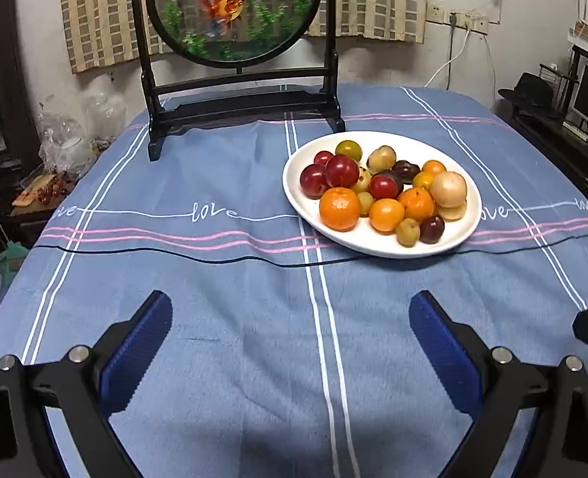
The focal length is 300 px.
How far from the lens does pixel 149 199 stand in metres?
0.383

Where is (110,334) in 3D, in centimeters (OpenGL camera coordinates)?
(-5.6, -3.1, -7.6)

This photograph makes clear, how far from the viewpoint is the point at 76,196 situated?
0.365 m

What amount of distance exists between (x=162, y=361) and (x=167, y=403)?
3.9cm

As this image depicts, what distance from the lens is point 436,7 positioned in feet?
2.748

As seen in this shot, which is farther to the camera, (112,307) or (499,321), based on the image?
(112,307)

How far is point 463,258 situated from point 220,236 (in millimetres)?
273

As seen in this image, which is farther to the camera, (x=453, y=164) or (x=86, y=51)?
(x=86, y=51)

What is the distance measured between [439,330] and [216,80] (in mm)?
521

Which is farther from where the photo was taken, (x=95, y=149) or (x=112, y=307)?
(x=95, y=149)

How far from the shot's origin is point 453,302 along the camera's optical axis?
258 millimetres

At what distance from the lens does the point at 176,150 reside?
47.0 cm

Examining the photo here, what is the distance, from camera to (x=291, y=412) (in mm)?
196

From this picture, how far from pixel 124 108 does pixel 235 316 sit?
1.241 metres

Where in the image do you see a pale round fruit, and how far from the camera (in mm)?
(447,188), 294 mm

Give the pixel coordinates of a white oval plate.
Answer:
(473,203)

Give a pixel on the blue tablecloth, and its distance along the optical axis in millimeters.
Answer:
(193, 288), 276 millimeters

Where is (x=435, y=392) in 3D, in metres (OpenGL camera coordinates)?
(0.115, -0.129, -0.201)

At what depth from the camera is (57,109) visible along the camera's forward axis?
100.2cm

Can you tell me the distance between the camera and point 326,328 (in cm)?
25.5
